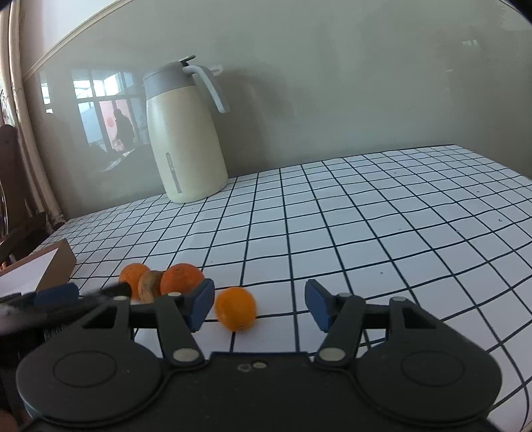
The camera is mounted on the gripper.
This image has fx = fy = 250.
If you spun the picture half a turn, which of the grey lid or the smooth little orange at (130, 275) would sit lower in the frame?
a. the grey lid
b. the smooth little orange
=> a
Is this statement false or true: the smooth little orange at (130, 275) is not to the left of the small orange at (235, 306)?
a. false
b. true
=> a
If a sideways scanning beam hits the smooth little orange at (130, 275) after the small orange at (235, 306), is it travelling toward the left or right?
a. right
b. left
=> b
